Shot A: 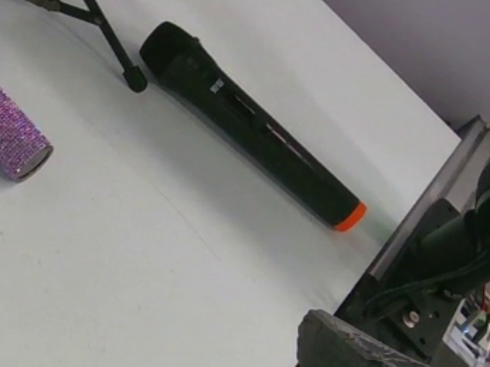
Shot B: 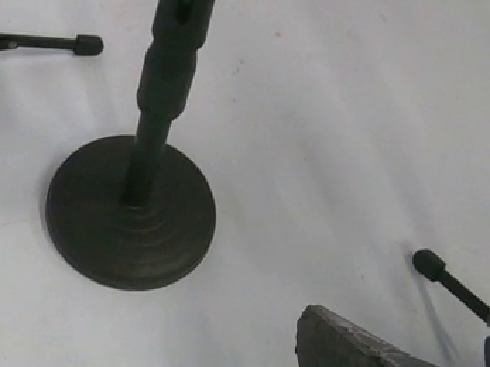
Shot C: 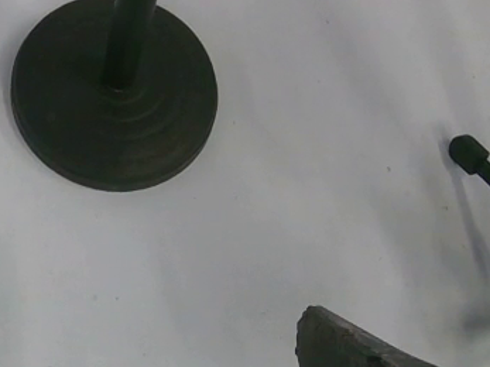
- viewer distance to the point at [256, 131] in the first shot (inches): 21.4
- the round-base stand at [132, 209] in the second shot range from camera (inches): 14.8
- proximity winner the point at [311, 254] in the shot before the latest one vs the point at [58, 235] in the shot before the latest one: point at [58, 235] in the shot before the latest one
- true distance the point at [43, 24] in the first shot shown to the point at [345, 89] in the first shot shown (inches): 13.8
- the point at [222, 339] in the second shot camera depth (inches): 14.4
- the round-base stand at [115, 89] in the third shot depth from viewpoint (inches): 12.3
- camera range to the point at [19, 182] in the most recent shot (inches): 11.7
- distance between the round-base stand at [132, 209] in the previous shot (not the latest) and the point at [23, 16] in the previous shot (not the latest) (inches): 7.8
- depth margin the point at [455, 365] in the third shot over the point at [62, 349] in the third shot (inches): 2.4
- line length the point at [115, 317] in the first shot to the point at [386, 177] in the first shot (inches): 14.5
